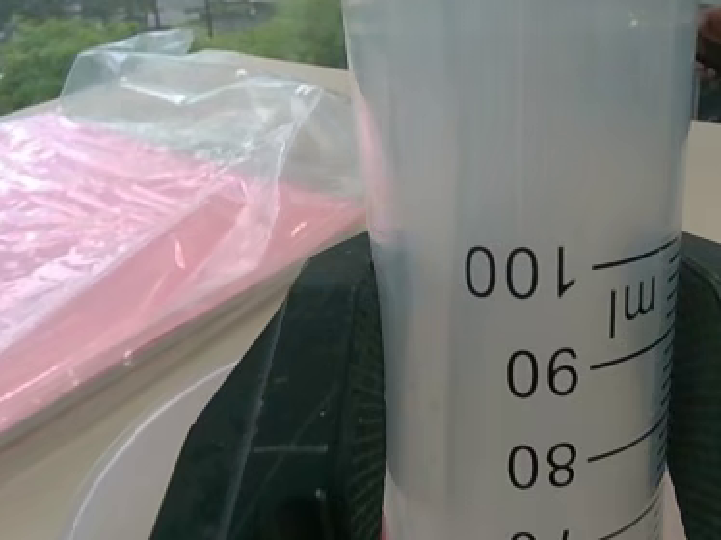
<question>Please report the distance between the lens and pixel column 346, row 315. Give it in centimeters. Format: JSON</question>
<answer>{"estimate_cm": 7.7}</answer>
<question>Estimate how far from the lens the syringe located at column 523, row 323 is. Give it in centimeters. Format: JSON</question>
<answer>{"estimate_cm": 7.4}</answer>
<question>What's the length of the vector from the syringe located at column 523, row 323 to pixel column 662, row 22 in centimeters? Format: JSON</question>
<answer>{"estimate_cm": 3.2}</answer>
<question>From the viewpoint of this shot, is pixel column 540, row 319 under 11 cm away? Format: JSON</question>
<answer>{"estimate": true}</answer>
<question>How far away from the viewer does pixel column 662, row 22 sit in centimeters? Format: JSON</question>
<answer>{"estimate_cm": 6.9}</answer>
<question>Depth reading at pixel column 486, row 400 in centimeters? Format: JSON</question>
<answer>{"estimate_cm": 7.8}</answer>
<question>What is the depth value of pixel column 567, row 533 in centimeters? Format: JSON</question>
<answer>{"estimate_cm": 8.3}</answer>
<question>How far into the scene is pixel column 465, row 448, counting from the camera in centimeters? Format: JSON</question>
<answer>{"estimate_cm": 8.2}</answer>
